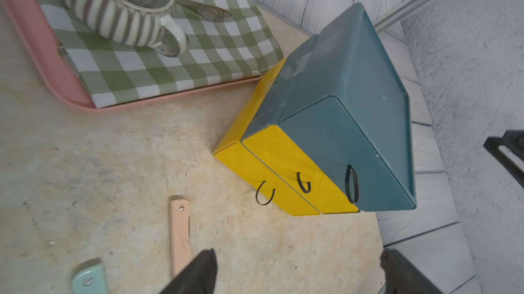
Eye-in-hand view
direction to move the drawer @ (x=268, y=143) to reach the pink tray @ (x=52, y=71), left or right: left
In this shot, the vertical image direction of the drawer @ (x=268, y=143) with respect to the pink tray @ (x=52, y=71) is down.
